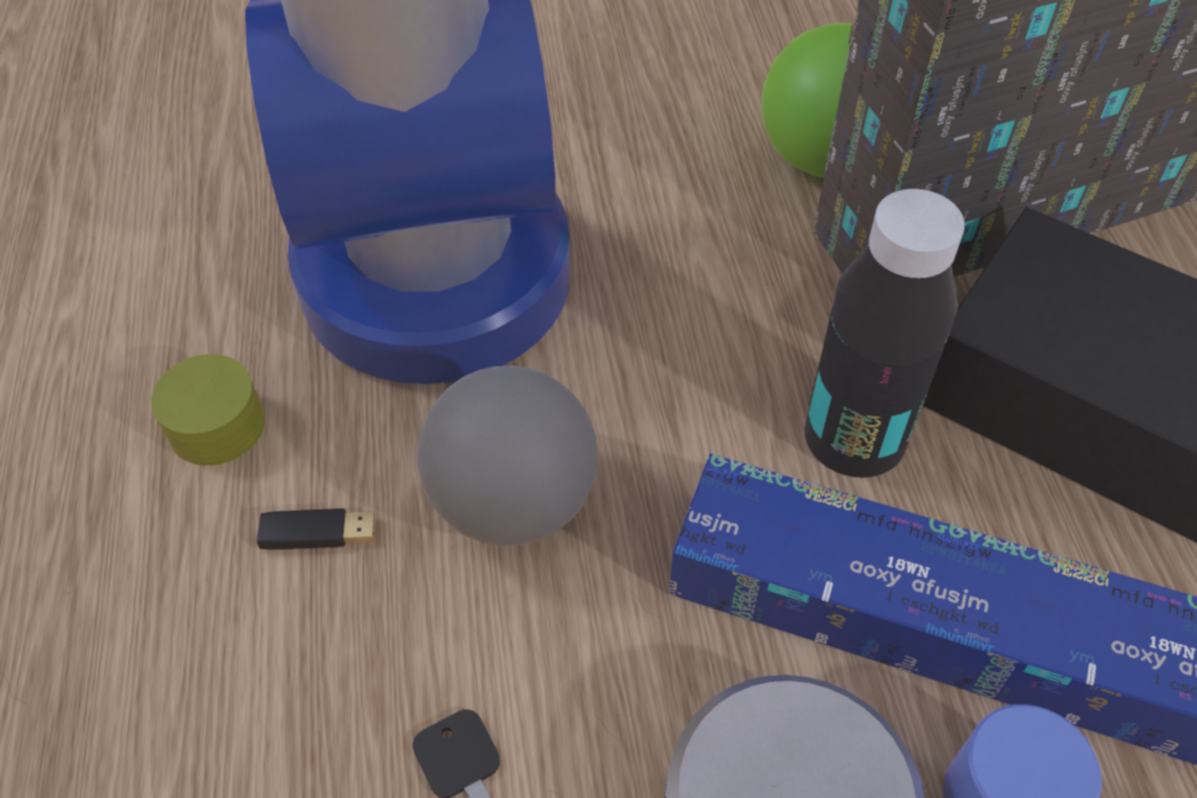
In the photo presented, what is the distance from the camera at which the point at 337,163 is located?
0.435 meters

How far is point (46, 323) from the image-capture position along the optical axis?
54.9 centimetres

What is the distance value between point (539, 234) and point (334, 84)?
13.2 centimetres

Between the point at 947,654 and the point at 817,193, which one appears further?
the point at 817,193

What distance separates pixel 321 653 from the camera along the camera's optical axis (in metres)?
0.450

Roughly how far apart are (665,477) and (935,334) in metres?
0.131

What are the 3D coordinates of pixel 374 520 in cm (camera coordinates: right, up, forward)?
(-9.2, -5.0, 47.9)

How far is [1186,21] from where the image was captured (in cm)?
47.6

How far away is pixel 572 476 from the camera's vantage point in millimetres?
438

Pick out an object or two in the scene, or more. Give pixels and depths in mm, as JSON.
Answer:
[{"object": "cylinder", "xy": [209, 409], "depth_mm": 489}, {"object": "bottle", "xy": [886, 335], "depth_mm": 421}]

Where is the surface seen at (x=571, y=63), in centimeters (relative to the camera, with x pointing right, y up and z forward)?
(-1.5, 18.9, 65.9)

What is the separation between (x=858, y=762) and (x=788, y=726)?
0.025 m

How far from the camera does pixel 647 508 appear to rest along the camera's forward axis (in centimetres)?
48.7

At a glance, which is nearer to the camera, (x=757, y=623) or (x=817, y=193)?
(x=757, y=623)

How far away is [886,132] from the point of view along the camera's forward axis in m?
0.483

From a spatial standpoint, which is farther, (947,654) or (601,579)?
(601,579)

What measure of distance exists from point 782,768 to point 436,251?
0.248 metres

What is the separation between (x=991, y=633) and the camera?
414 millimetres
